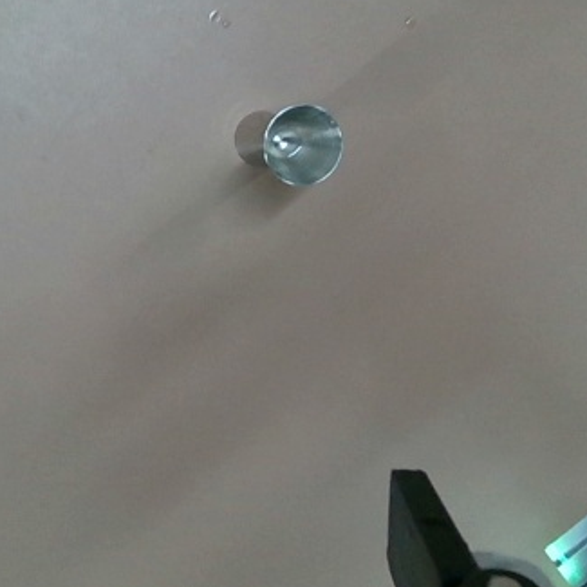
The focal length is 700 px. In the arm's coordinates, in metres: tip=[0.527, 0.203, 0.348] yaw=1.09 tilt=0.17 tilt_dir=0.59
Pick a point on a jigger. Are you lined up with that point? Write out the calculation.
Jigger: at (291, 147)
Where the gripper would land: (146, 222)
Offset right in the image ≈ 0.084 m
Offset up in the image ≈ 0.060 m
Image right, in the arm's axes = (cos(yaw), sin(yaw)) = (cos(1.09), sin(1.09)) = (0.462, 0.887)
Image up, in the arm's axes = (-sin(yaw), cos(yaw)) = (-0.887, 0.462)
Move = offset right × image right + offset up × image up = 0.084 × (0.462, 0.887) + 0.060 × (-0.887, 0.462) = (-0.014, 0.102) m
Target = tip + move = (0.527, 0.203) + (-0.014, 0.102) = (0.513, 0.305) m
Length of the move = √((-0.014)² + 0.102²) = 0.103 m
Lined up (within 0.02 m)? 0.103 ≥ 0.02, so no
